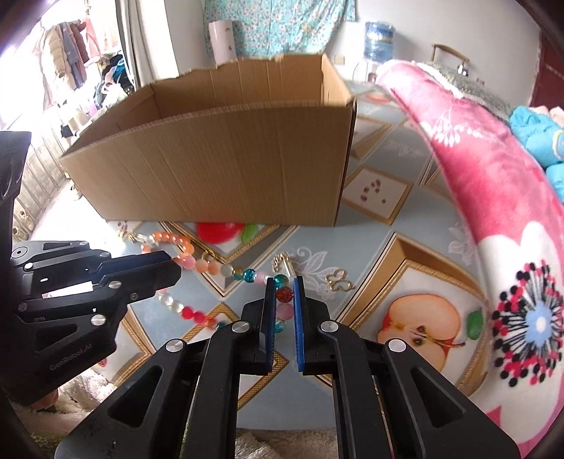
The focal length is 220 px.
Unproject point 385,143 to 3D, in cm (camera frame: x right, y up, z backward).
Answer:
(13.4, 12.2, -26.0)

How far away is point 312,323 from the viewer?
8.1 cm

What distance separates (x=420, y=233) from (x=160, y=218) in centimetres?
25.7

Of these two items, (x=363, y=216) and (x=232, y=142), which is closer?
(x=232, y=142)

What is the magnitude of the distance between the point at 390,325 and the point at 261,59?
14.81 inches

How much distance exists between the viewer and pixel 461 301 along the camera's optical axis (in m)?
0.124

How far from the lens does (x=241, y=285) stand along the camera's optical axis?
0.162 meters

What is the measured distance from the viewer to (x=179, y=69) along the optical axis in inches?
47.03

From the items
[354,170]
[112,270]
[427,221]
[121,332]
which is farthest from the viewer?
[354,170]

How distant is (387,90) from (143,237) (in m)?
0.630

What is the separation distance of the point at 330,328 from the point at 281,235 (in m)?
0.118

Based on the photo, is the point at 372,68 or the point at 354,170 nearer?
the point at 354,170

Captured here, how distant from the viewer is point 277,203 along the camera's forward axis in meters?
0.167

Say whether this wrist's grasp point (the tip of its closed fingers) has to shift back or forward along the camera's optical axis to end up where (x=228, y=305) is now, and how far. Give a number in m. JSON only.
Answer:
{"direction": "forward", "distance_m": 0.023}

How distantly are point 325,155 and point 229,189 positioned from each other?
0.250 ft

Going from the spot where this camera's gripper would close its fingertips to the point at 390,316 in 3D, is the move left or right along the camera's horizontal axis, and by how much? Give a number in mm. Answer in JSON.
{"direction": "right", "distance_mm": 73}

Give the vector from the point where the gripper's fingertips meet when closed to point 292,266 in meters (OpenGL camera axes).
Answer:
(0.002, 0.010, -0.039)

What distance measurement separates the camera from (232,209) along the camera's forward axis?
17.9cm

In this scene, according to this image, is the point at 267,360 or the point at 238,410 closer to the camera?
the point at 267,360

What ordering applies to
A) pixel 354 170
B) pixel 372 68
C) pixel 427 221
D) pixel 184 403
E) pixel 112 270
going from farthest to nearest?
1. pixel 372 68
2. pixel 354 170
3. pixel 427 221
4. pixel 112 270
5. pixel 184 403

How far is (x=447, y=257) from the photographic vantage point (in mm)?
149

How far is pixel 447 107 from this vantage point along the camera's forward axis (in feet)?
1.034

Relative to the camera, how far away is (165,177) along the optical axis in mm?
150

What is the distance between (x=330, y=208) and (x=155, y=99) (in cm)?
36.4

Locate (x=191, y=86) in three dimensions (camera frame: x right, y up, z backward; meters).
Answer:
(-0.168, 0.252, -0.287)

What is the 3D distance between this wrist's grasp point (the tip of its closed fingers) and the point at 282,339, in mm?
38

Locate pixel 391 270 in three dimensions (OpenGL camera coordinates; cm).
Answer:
(8.2, -3.0, -15.6)
